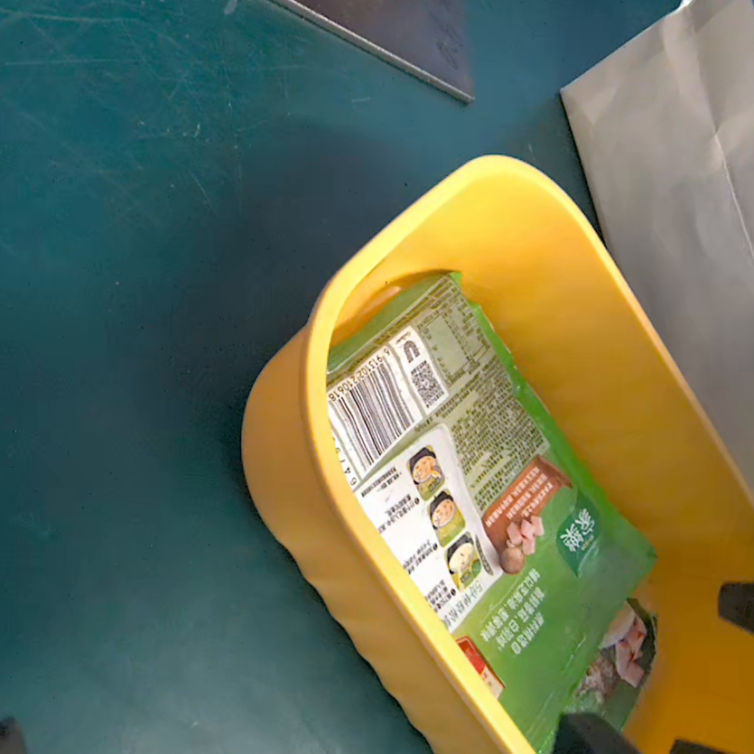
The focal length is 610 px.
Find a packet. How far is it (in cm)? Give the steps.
Pixel: (525, 559)
Endpoints: (362, 327), (633, 707)
Size in the image = sqrt((633 - 362)**2 + (707 - 327)**2) = 467 px
Actual size ~ 18.3 cm
Depth = focal length * actual size / size in the image = 610 * 18.3 / 467 = 23.9 cm
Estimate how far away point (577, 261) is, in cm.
22.0
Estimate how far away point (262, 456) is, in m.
0.17
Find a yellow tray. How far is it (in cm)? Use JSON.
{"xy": [500, 228], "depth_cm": 21.9}
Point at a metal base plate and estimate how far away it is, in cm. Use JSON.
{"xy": [404, 17], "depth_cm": 29.1}
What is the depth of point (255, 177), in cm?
22.8
